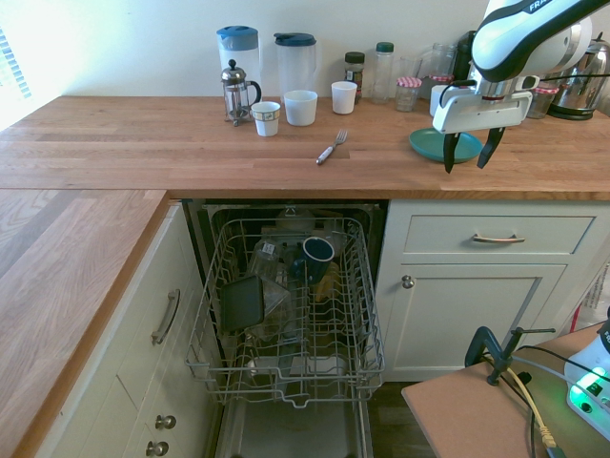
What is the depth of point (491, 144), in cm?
79.2
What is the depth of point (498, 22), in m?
0.537
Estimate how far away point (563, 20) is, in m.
0.471
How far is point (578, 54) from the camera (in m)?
0.574
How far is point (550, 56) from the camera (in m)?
0.555
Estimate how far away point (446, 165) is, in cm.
80.5
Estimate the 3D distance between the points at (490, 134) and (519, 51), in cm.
28.4
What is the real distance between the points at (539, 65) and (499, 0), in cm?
14.4
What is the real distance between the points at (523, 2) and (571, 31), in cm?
10.3
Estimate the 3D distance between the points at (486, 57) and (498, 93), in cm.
14.9
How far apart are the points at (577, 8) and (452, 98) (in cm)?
24.7
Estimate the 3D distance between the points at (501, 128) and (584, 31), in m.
0.233
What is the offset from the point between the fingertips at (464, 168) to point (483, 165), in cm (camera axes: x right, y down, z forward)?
4.1, -0.6, -0.1
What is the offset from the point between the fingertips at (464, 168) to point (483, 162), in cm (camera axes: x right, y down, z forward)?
4.1, -1.2, -0.2
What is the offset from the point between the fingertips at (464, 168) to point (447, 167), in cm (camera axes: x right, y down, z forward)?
-4.5, 0.1, -2.1
